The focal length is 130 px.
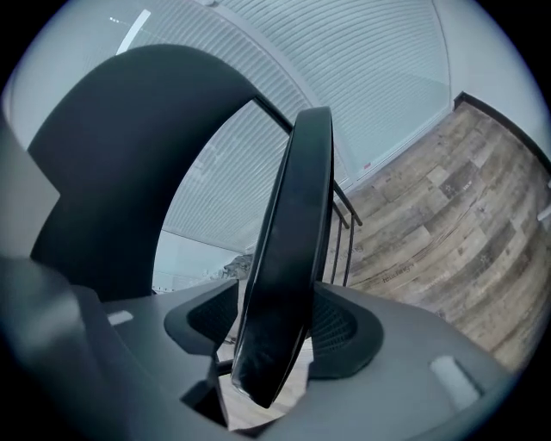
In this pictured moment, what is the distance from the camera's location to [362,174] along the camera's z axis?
714 mm

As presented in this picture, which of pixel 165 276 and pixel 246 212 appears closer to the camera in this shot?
pixel 246 212

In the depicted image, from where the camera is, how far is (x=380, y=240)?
0.572 m

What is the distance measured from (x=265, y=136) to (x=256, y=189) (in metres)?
0.276

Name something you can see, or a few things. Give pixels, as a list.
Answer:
- backrest (129, 156)
- seat (293, 251)

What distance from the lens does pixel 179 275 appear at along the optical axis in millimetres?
1487

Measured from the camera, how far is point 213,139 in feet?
1.466

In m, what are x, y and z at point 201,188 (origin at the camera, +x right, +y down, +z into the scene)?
(-0.382, -0.156, 0.606)

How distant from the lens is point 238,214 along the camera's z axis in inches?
32.02

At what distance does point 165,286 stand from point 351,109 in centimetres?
322.6

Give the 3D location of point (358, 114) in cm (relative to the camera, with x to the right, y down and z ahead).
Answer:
(38.2, -47.8, 44.4)

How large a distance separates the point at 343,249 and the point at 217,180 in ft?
2.561

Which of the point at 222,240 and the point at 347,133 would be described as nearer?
the point at 347,133

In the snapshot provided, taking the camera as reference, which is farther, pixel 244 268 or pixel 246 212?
pixel 244 268

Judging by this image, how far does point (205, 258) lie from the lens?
1228 millimetres

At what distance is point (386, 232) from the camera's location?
1.850 ft

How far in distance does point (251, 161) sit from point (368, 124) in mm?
610

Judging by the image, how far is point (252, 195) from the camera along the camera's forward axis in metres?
0.711
